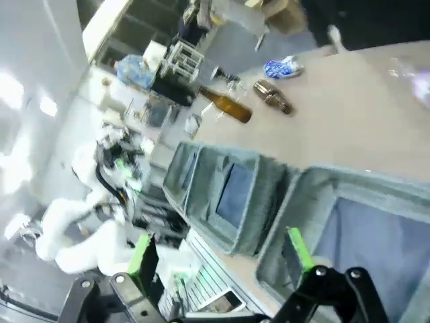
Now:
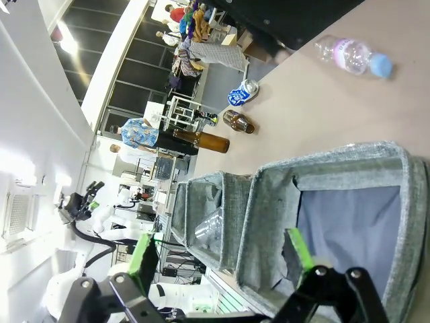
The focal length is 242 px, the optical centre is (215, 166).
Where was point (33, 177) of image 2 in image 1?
[19, 102]
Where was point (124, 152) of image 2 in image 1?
[115, 88]
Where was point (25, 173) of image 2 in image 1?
[12, 94]
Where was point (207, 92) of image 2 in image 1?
[213, 46]
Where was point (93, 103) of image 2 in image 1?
[95, 32]
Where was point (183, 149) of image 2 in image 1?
[176, 97]
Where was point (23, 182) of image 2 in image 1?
[9, 106]
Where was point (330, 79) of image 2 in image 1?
[393, 96]
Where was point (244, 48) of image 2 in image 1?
[268, 15]
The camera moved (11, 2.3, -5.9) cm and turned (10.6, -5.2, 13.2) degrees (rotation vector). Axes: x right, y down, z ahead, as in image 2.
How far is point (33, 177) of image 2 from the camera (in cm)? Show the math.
Same point in image 1: (19, 102)
Lens distortion: too large to triangulate
Estimated depth ≈ 263.2 cm
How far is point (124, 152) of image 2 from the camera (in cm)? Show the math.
Same point in image 1: (115, 88)
Lens distortion: too large to triangulate
Estimated depth ≈ 506.2 cm
